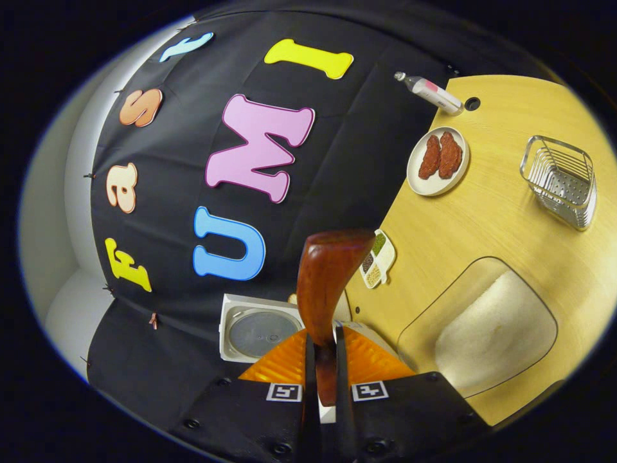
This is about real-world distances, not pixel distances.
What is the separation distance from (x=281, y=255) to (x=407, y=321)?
540 millimetres

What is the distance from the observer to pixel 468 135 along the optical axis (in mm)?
305

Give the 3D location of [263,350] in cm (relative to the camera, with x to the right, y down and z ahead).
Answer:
(-12.5, 35.4, 45.4)

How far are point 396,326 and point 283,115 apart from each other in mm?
742

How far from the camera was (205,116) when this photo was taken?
0.536 metres

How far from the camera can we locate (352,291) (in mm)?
705

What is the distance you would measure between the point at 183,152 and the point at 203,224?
318 mm

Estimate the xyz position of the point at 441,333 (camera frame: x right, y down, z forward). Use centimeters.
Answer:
(23.8, 21.0, 27.1)

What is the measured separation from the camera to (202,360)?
822mm

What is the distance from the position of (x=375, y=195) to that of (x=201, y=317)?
0.992 meters

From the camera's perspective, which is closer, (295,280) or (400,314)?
(400,314)

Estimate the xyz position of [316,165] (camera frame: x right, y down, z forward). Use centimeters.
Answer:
(2.3, -24.2, 63.8)

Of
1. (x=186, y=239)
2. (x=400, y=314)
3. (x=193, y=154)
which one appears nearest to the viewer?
(x=400, y=314)

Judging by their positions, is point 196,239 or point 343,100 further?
point 196,239

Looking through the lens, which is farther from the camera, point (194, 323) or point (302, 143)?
point (194, 323)

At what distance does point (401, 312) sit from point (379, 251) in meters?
0.227

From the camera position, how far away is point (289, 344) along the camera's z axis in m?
0.109

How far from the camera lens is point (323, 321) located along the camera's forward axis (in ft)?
0.331

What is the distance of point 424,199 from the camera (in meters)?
0.453

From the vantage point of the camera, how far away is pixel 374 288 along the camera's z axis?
1.865 feet

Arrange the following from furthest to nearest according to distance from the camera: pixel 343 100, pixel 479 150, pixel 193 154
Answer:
pixel 193 154 > pixel 343 100 > pixel 479 150

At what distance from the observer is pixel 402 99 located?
51.0 centimetres

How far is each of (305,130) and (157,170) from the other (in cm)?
59.2
